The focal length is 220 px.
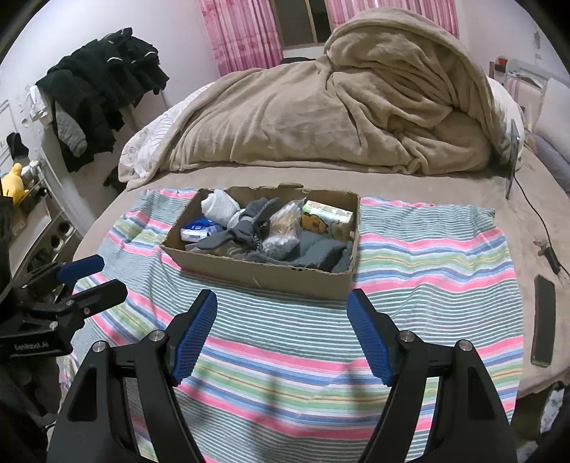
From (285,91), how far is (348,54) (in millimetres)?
196

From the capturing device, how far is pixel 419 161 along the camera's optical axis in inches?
15.85

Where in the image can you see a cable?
(534,210)

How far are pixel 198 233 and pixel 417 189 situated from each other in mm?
431

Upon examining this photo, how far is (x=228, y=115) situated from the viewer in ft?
1.744

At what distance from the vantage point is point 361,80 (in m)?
0.381

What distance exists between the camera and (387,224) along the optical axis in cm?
31.1

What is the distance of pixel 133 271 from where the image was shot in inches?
13.64

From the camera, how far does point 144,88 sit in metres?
1.207

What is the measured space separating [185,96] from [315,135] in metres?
2.290

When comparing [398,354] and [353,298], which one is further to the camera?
[353,298]

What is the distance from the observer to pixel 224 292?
0.915ft

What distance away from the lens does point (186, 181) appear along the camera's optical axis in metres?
0.581

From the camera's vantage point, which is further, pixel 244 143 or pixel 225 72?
pixel 225 72

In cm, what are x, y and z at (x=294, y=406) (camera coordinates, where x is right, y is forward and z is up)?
(1.4, 18.3, -18.7)

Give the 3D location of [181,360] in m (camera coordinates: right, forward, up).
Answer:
(-0.038, 0.067, -0.049)

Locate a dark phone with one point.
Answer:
[543,321]

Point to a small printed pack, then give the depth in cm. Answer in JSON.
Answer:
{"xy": [328, 221], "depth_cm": 26.9}

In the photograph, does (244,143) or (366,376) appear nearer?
(366,376)

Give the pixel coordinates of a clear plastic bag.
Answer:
[281, 228]
